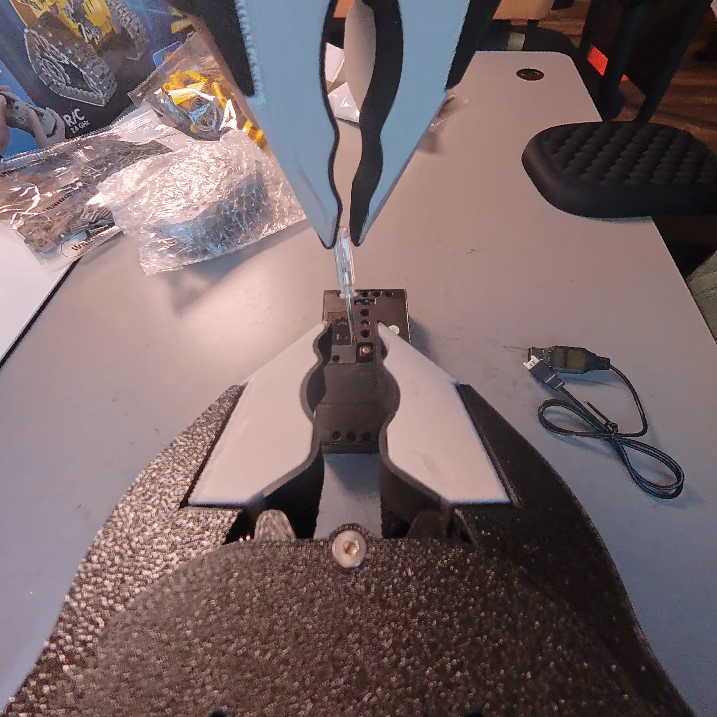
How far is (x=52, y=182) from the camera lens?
28.2cm

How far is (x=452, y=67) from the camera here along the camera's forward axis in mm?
92

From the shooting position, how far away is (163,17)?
37.7 cm

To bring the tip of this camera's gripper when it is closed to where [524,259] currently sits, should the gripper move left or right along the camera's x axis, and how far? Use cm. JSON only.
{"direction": "right", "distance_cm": 13.6}

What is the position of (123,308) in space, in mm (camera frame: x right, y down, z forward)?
(-181, -38, 232)

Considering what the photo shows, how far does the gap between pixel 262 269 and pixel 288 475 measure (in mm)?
217

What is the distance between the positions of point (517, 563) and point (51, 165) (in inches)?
18.16

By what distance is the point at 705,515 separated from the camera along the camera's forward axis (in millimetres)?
157

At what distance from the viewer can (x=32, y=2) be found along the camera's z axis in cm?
28.3

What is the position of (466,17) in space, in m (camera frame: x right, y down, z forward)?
(0.030, -0.095, 0.084)

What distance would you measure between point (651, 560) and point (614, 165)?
1.027 feet

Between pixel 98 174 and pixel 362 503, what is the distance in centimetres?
38.0

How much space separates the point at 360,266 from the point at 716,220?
0.393 meters

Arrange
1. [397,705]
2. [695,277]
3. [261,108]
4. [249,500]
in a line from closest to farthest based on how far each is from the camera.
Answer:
[397,705], [249,500], [261,108], [695,277]

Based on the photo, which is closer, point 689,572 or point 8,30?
point 689,572

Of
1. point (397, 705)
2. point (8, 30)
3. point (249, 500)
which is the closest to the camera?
point (397, 705)

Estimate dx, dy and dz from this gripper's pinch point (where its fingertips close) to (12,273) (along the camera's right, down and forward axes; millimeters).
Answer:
(-284, -55, 94)

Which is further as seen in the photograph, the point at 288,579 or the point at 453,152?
the point at 453,152

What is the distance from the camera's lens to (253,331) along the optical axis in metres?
0.220

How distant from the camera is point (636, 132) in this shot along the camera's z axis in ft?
0.987

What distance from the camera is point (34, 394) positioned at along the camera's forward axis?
0.652 feet

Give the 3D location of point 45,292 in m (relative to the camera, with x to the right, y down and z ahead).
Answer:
(-0.246, -0.052, 0.236)

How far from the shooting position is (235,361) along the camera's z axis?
0.683 feet

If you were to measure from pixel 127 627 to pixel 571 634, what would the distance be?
2.51 inches

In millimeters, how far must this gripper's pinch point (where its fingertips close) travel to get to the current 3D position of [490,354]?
106

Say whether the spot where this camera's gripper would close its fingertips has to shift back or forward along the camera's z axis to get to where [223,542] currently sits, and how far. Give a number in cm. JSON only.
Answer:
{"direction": "back", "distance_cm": 9.6}

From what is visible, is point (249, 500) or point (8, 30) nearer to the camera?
point (249, 500)
